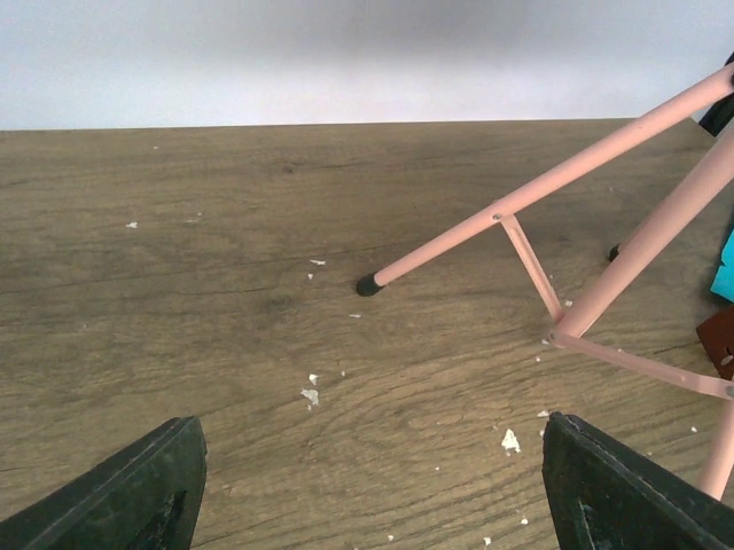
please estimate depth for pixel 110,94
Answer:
Close to 19.5 inches.
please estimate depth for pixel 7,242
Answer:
Close to 15.8 inches.
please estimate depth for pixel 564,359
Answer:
Close to 16.5 inches.
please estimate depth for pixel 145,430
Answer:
Close to 12.6 inches.
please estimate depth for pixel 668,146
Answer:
Close to 28.1 inches.
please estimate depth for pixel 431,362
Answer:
Close to 15.5 inches.
